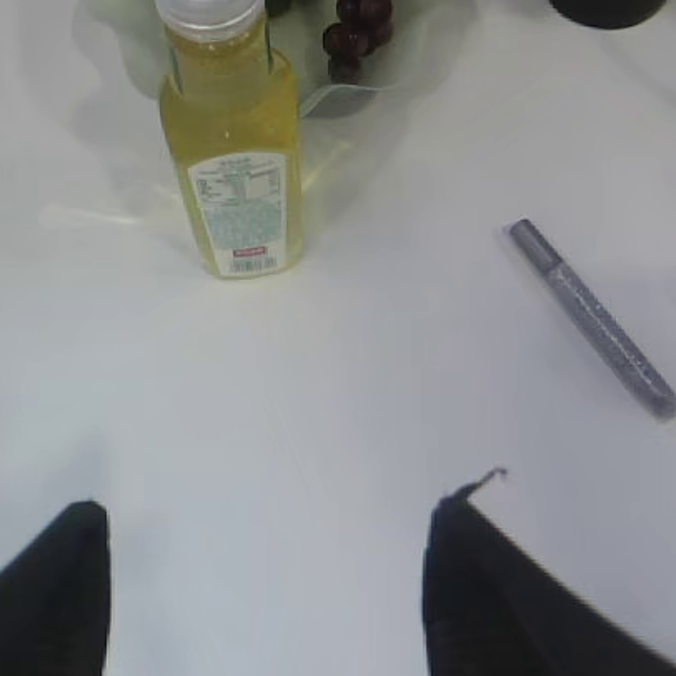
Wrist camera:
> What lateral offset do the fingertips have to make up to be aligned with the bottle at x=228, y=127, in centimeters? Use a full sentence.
To line the gripper up with the bottle at x=228, y=127, it needs to move 1.4 centimeters left.
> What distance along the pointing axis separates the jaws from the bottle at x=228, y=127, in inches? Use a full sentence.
The forward offset of the bottle at x=228, y=127 from the gripper's fingertips along the tool axis is 9.6 inches.
